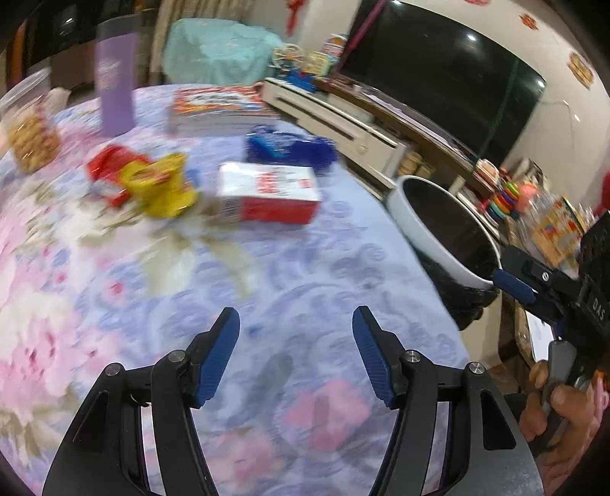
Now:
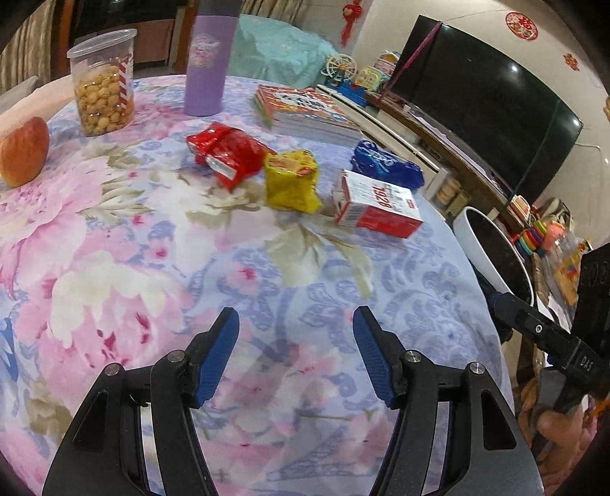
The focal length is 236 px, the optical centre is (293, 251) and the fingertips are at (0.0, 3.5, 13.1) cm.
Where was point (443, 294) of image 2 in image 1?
[363, 282]
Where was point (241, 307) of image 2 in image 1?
[113, 320]
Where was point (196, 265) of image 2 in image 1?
[82, 285]
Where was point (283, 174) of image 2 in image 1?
[143, 185]
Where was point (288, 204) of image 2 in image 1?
[160, 212]
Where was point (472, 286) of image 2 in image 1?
[407, 267]
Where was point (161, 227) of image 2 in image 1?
[60, 255]
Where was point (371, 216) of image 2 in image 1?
[252, 206]
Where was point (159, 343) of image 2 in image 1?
[60, 356]
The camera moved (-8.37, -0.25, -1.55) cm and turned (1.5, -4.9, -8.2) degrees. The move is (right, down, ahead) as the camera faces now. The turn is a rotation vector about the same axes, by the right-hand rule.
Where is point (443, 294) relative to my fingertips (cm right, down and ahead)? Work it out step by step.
In image 1: (363, 282)
Lens distortion: too large to triangulate
Depth by eye: about 20.3 cm
Right of the camera: about 15.4 cm
Down from the camera: about 4.4 cm
From the fingertips = (right, down, depth) - fingertips = (15.4, 4.4, 20.3) - (0.0, 3.5, 13.1) = (15.4, 0.9, 7.2) cm
Would closing now pinch that exact spot? no
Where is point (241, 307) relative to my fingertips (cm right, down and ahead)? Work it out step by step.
In image 1: (113, 320)
Lens distortion: too large to triangulate
Depth by eye: about 14.4 cm
Right of the camera: about -3.3 cm
Down from the camera: about 3.5 cm
From the fingertips = (right, down, depth) - fingertips = (-3.3, 3.5, 14.4) - (0.0, 3.5, 13.1) = (-3.3, 0.0, 1.3) cm
Would closing now pinch that exact spot? maybe
